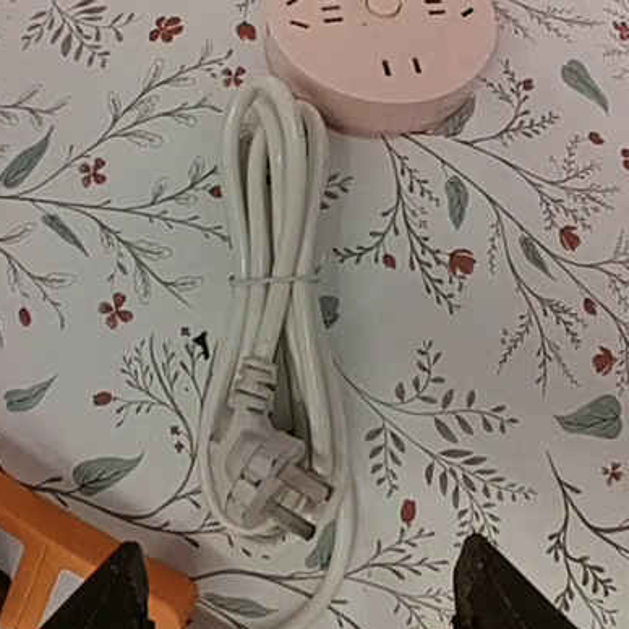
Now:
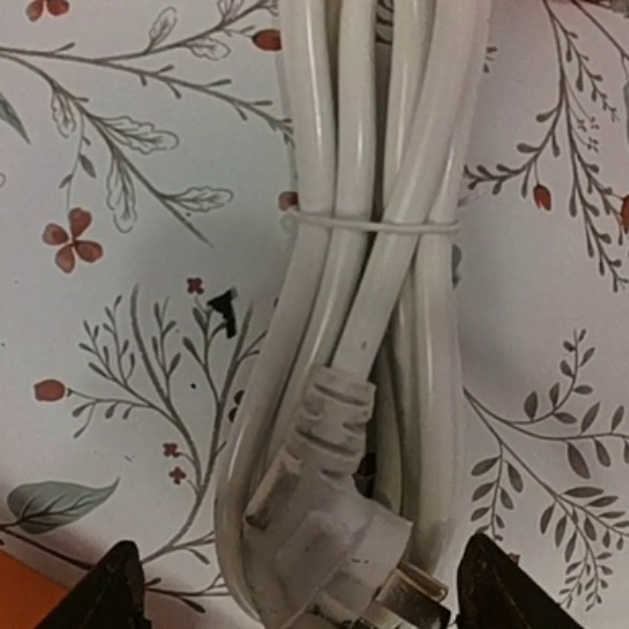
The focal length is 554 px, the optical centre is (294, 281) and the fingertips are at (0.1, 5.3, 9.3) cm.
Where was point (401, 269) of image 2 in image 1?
[283, 301]
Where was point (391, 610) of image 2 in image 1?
[291, 488]
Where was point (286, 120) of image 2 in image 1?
[229, 236]
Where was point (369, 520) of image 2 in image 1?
[273, 434]
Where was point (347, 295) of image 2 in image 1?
[258, 320]
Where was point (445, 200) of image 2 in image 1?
[303, 262]
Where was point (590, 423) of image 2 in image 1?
[449, 403]
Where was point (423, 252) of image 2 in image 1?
[295, 290]
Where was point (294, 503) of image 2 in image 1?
[232, 424]
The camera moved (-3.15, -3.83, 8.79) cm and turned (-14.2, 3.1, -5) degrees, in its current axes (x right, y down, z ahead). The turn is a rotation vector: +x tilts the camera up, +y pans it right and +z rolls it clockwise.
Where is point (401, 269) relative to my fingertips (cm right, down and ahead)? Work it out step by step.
Same point in image 1: (283, 301)
Lens distortion: small
Without the rotation = (283, 301) rotated by (14.2, -3.1, 5) degrees = (257, 160)
Parallax in x = 257 - 401 = -144 px
Pixels from centre = 257 - 294 = -37 px
Depth = (focal length * move right - pixels from centre * move ahead) / parallax = (554 * (-3.15) - (-37) * 8.79) / (-144) = (-1745.1 - (-325.23)) / (-144) = -1419.87 / (-144) = 9.9 cm
Right of the camera = (x - centre x) * depth / focal length = (401 - 294) * 9.9 / 554 = 1.9 cm
Down from the camera = (y - centre y) * depth / focal length = (269 - 281) * 9.9 / 554 = -0.2 cm
Offset = (right, down, depth) - fingertips = (1.9, -0.2, 9.9) - (0.1, 5.3, 9.3) = (1.8, -5.5, 0.6) cm
If I closed now, would that point be between the fingertips? no
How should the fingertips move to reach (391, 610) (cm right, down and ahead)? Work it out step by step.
Same point in image 1: (291, 488)
Lens distortion: too large to triangulate
Depth by eye: about 8.6 cm
Right of the camera: about 1.7 cm
Down from the camera: about 5.8 cm
Offset = (right, down, depth) - fingertips = (1.7, 5.8, 8.6) - (0.1, 5.3, 9.3) = (1.6, 0.5, -0.7) cm
If I closed now, would that point be between the fingertips? yes
